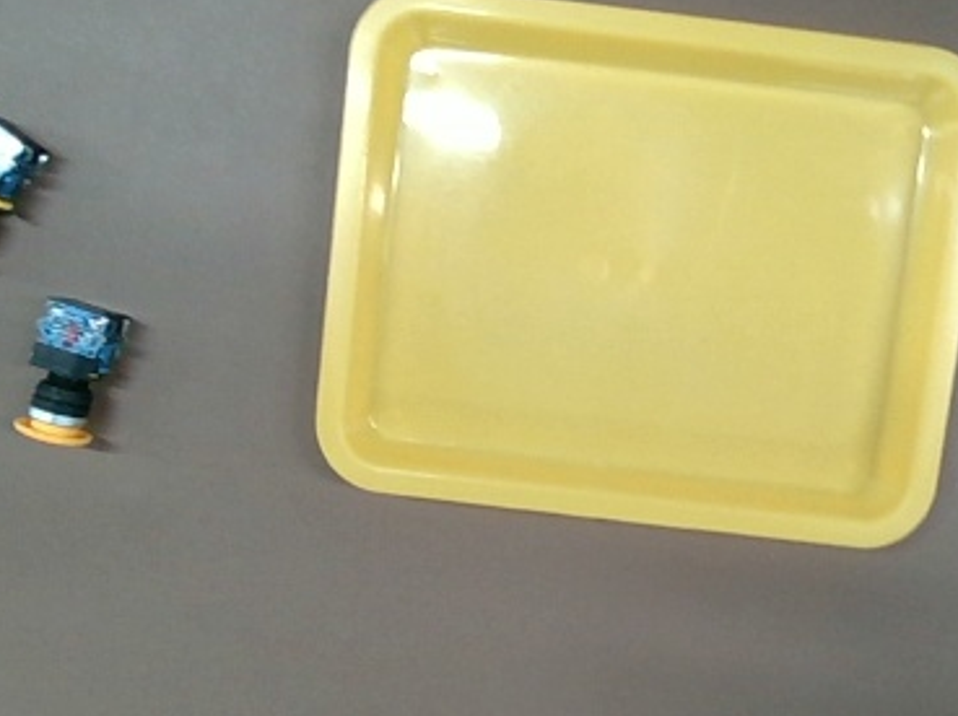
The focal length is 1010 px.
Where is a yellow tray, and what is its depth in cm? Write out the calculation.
Position in the image: (650, 265)
Edge pixels: (621, 517), (679, 17)
Size in the image = √((679 − 621)² + (517 − 17)²) = 503 px
Real size ≈ 26.7 cm
Depth = focal length × real size / size in the image = 1010 × 26.7 / 503 = 53.6 cm
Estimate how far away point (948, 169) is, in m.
0.538
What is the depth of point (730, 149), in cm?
54.7
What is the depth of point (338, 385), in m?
0.533
